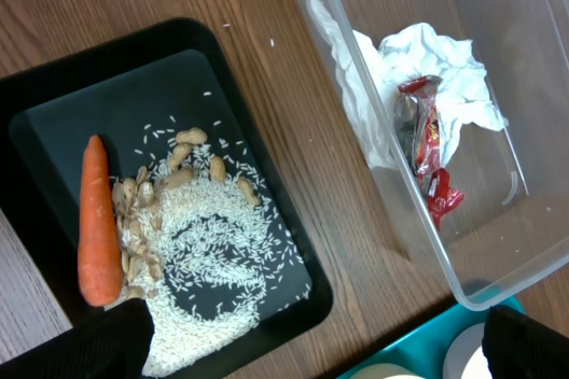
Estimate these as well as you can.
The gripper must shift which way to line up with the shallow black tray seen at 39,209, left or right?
left

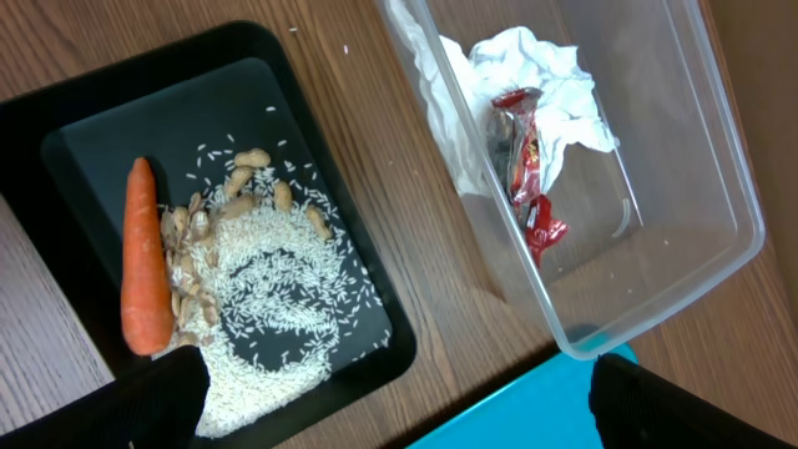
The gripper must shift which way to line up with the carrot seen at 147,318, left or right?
left

